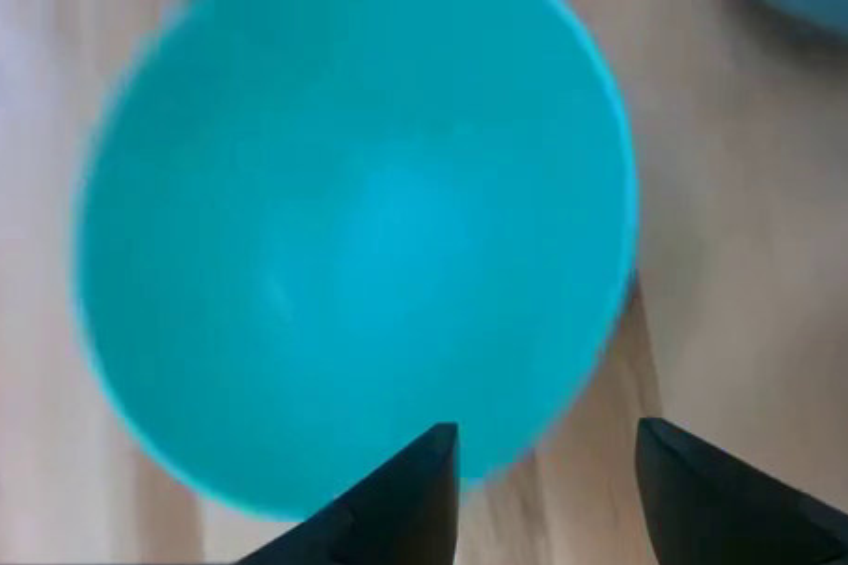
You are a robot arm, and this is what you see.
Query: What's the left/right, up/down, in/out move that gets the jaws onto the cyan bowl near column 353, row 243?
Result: Left by 2.3 inches, up by 0.6 inches, forward by 4.6 inches
